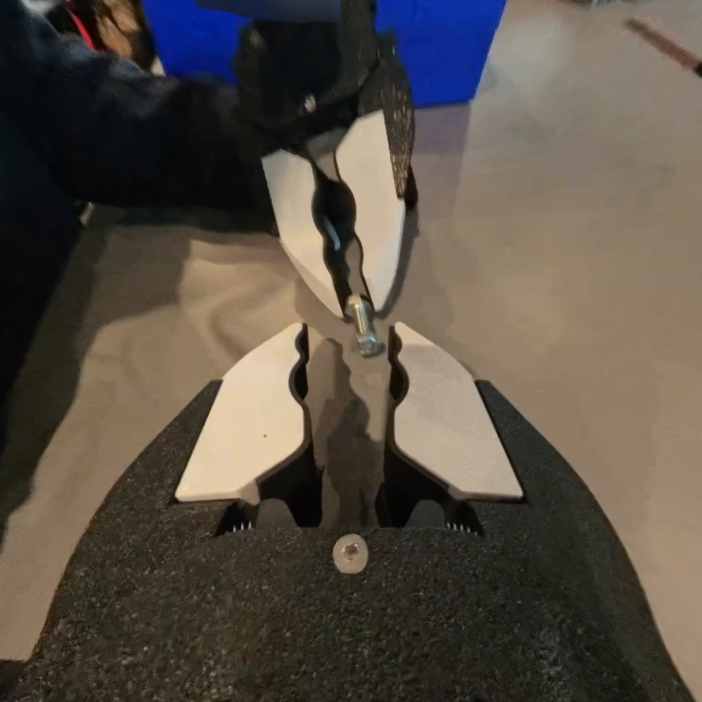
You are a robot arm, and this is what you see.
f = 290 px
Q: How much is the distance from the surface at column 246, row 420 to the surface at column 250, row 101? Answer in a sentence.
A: The 3D distance between the surface at column 246, row 420 and the surface at column 250, row 101 comes to 164 millimetres.
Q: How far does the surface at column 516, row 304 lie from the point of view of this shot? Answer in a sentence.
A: The camera sees the surface at column 516, row 304 at a depth of 184 millimetres.
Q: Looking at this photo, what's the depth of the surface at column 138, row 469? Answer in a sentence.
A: The estimated depth of the surface at column 138, row 469 from the camera is 66 millimetres.
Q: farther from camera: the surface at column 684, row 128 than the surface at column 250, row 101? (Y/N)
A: Y
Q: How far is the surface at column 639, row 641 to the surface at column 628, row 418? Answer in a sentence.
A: Measured in 3D, the distance from the surface at column 639, row 641 to the surface at column 628, row 418 is 144 millimetres.
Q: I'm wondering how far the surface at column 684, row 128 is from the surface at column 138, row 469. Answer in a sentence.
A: The actual distance between the surface at column 138, row 469 and the surface at column 684, row 128 is close to 437 millimetres.
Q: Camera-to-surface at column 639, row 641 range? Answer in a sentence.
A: From the viewpoint of this photo, the surface at column 639, row 641 is 42 millimetres away.
